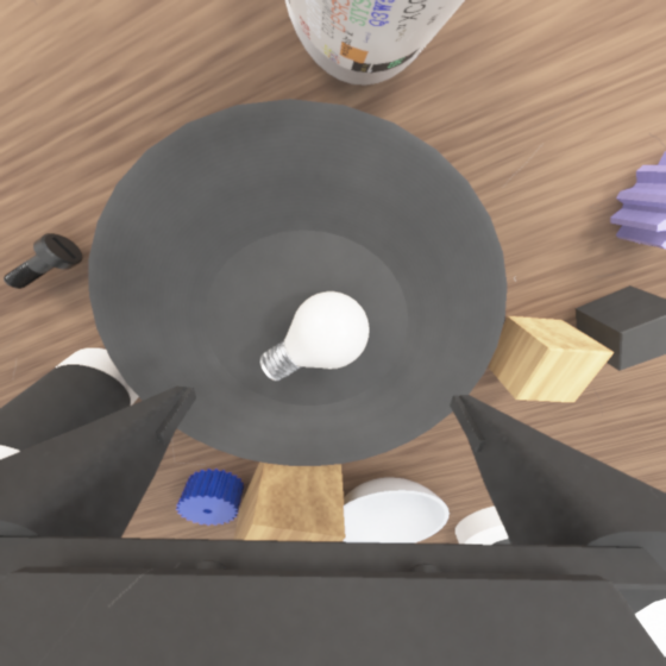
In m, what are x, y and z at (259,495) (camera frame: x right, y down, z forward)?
(-0.048, 0.108, 0.176)

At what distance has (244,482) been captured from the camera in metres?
0.236

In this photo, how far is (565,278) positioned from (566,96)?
8.4 cm

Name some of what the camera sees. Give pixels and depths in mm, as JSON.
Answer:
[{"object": "bottle", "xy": [63, 401], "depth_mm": 127}, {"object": "bolt", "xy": [45, 259], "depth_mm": 115}, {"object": "plate", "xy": [281, 239], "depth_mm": 125}, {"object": "block", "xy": [546, 359], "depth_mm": 131}, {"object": "gear", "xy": [211, 497], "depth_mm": 207}, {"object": "bulb", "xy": [320, 337], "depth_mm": 113}]

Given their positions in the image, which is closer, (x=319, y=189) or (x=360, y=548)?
(x=360, y=548)

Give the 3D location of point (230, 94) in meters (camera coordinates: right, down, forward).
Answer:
(-0.039, -0.091, 0.101)

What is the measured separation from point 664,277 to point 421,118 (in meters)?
0.164

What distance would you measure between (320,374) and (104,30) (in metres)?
0.168

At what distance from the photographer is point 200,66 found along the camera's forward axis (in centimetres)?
9.7

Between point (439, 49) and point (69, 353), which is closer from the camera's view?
point (439, 49)

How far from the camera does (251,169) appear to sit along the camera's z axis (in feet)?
0.332

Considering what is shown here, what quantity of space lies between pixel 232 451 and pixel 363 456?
0.296ft

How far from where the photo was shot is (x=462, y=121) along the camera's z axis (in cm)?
10.8

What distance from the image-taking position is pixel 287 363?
5.22 inches

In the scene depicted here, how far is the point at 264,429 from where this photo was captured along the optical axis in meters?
0.182

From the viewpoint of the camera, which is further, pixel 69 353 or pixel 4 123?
pixel 69 353

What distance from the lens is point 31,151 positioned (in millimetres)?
108

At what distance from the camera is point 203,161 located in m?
0.097
